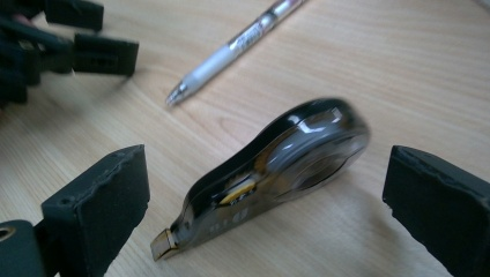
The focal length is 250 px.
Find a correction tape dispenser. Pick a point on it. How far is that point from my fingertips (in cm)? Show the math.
Where the fingertips would meet: at (264, 152), depth: about 11.2 cm
Correction tape dispenser: at (272, 173), depth: about 9.0 cm
Ahead = object depth - fingertip depth = 9.0 - 11.2 = -2.2 cm
Right of the fingertips: about 0.1 cm
Down from the fingertips: about 0.6 cm
Total distance = sqrt(ahead^2 + right^2 + down^2) = sqrt((-2.2)^2 + 0.1^2 + 0.6^2) = 2.3 cm
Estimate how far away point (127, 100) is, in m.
0.17
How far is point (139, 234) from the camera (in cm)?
12.2
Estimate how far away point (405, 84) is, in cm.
13.5
